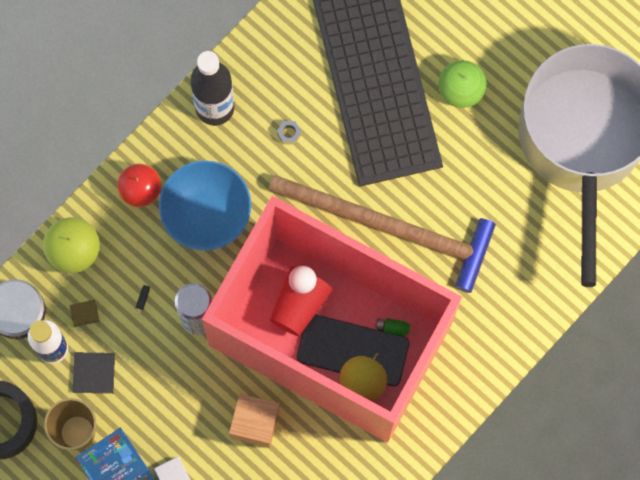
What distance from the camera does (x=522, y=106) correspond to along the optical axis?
3.16m

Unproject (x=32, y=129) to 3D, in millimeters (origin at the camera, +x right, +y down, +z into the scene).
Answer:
(-560, -215, 4150)

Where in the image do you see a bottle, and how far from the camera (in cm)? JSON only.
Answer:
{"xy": [47, 341], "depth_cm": 301.7}

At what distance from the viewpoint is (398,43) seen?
3231 millimetres

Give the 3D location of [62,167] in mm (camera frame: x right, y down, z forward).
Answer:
(-500, -141, 4134)

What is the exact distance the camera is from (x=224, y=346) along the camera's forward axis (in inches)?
120.69

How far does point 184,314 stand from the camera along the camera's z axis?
3.02 metres

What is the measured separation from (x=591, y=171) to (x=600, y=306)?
3.009 feet

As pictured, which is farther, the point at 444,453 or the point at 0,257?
the point at 0,257

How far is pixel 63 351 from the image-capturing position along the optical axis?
3.11 meters

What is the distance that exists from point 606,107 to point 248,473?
0.77m

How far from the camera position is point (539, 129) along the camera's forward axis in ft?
10.55

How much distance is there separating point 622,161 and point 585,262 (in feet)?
0.79

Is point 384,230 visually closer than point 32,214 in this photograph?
Yes

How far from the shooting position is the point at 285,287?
3.11 meters

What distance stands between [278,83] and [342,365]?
0.45 metres

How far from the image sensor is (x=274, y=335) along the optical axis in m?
3.15

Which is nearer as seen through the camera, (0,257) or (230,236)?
(230,236)
